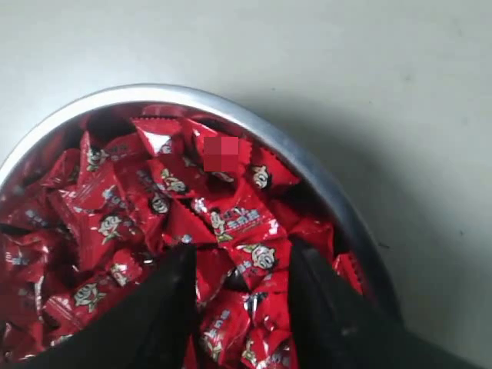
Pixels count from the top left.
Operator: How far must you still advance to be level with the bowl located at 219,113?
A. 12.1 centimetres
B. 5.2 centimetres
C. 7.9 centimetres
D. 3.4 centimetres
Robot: B. 5.2 centimetres
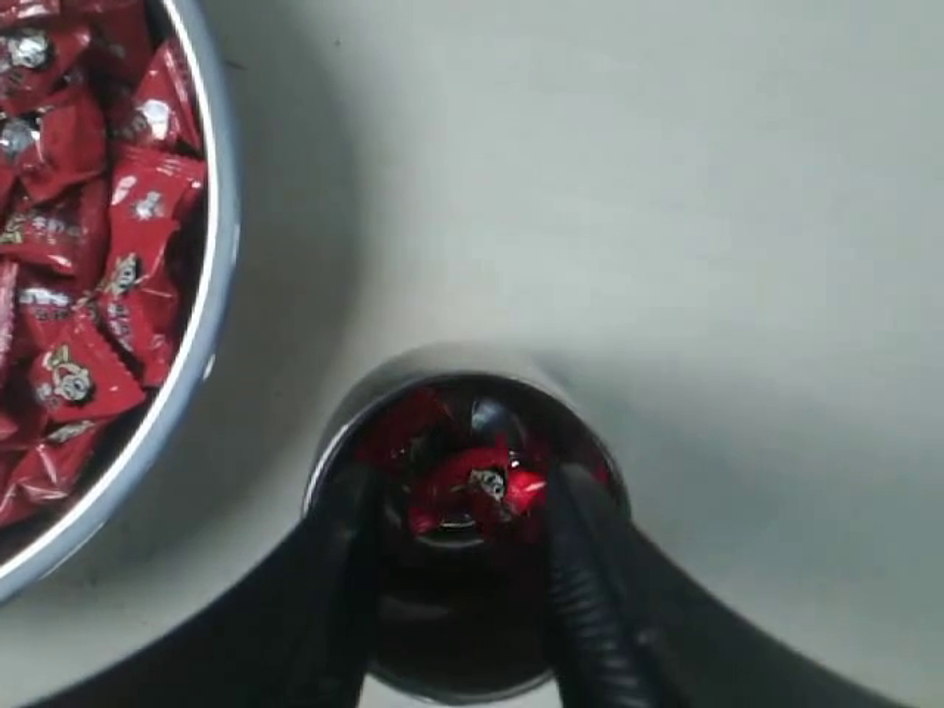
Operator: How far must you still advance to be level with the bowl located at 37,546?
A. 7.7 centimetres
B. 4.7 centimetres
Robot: B. 4.7 centimetres
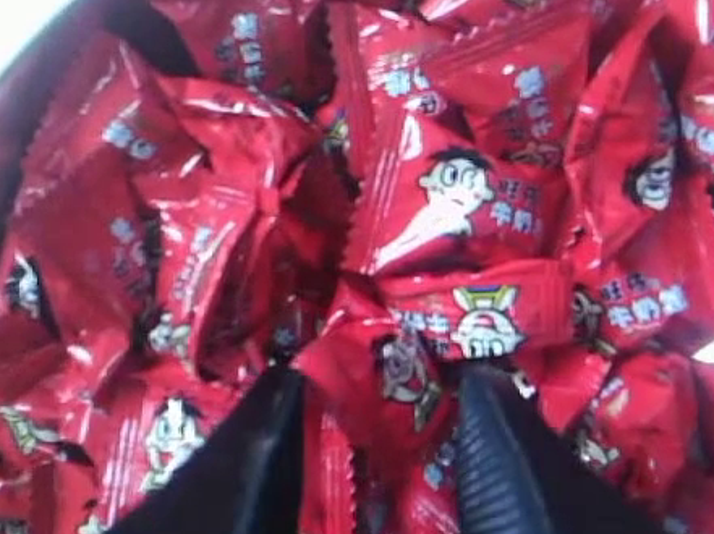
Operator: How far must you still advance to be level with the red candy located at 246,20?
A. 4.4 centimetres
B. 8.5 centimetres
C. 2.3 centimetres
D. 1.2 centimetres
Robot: A. 4.4 centimetres
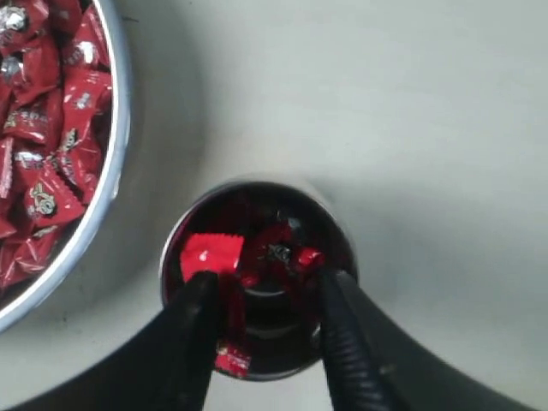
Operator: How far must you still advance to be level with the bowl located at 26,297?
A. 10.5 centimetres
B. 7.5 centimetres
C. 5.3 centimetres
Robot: C. 5.3 centimetres
